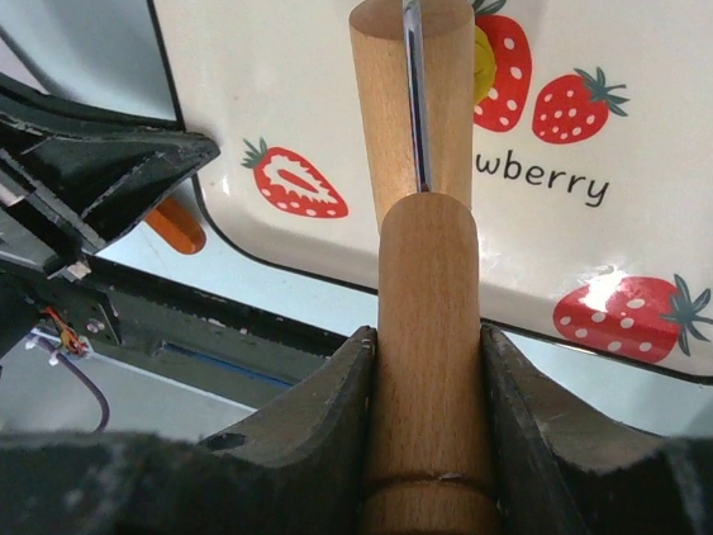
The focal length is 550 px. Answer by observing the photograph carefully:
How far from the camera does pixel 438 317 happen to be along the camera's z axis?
0.126 m

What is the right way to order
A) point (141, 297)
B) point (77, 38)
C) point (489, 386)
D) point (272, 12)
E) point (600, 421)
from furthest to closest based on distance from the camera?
point (141, 297), point (77, 38), point (272, 12), point (489, 386), point (600, 421)

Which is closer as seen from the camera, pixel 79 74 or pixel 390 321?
pixel 390 321

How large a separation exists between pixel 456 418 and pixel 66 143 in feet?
0.798

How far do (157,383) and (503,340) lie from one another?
53.2 cm

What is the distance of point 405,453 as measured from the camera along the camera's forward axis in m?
0.106

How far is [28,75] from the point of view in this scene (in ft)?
1.167

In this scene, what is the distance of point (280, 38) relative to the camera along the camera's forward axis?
0.270 m

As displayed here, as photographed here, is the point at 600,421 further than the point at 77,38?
No

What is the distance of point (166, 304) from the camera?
47.7 cm

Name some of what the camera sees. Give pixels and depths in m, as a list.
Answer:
- tan wooden roller (385, 105): 0.175 m

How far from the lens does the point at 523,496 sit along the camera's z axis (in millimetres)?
82

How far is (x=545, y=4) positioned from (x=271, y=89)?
144 mm

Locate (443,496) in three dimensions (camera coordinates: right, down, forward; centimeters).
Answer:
(1.6, 4.2, 9.9)

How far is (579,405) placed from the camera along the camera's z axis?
0.284 feet

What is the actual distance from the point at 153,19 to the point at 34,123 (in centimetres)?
7.7

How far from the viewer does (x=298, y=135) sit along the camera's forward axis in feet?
0.999

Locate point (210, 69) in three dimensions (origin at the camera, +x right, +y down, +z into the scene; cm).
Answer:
(-7.5, -10.4, 29.8)
